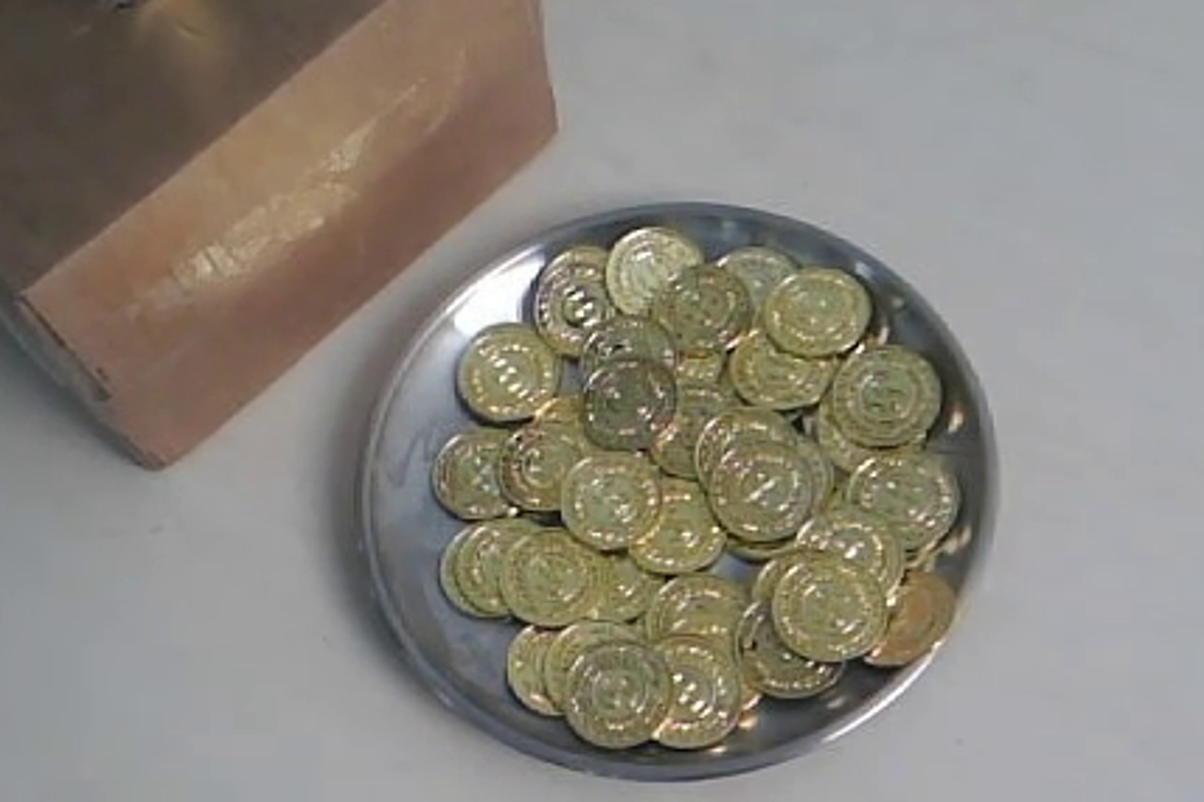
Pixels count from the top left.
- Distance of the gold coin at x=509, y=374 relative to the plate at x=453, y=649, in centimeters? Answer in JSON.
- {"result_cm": 9.9}
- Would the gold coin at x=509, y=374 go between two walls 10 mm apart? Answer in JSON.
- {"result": false}
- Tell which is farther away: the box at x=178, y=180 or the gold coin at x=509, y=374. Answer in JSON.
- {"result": "gold coin"}
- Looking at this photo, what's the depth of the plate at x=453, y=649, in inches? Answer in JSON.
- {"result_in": 17.1}
